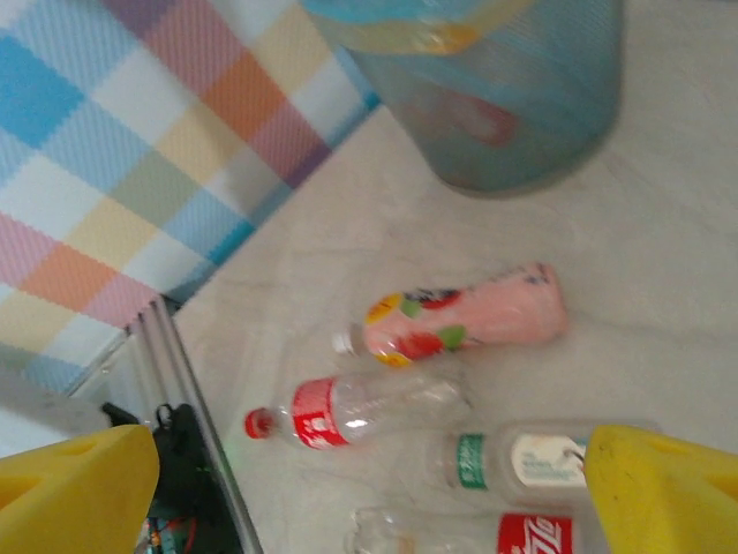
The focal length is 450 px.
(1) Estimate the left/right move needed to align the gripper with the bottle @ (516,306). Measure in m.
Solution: 0.117 m to the right
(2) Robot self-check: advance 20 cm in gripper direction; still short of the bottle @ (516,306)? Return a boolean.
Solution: True
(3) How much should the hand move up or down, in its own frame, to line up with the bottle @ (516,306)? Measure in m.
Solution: 0.104 m down
